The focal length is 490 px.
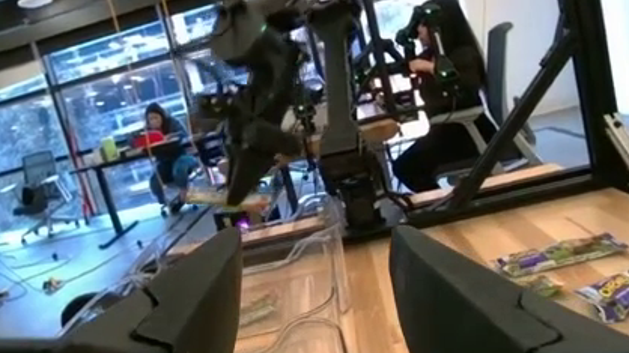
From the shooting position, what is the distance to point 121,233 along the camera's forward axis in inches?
165.20

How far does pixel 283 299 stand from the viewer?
0.629 metres

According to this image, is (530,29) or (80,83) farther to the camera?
(80,83)

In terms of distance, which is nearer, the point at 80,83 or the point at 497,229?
the point at 497,229

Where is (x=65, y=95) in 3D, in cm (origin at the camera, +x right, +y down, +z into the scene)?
(-234.5, -76.4, 437.8)

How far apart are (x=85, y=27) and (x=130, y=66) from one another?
0.552 metres

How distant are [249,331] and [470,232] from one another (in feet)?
1.114

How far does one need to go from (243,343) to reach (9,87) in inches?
192.13

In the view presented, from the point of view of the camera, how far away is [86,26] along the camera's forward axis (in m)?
4.258

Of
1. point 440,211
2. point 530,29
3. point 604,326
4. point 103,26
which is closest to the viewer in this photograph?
point 604,326

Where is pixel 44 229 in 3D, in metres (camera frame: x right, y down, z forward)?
(-2.673, 0.522, 4.605)

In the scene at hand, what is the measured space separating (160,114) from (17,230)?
2.033 meters

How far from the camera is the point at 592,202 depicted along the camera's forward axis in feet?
2.343

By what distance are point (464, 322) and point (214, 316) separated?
38 millimetres

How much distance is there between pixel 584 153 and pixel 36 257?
14.474 ft

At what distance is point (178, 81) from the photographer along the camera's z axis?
168.47 inches

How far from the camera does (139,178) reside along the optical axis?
423.7cm

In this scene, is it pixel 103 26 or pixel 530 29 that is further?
pixel 103 26

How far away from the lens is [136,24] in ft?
13.904

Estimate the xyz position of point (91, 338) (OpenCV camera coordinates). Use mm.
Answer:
(-27, 20, 57)

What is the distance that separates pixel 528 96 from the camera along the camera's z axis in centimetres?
72.1

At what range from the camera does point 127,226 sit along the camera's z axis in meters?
4.368

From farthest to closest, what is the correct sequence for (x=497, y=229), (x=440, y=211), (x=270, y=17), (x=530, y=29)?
(x=530, y=29), (x=440, y=211), (x=497, y=229), (x=270, y=17)
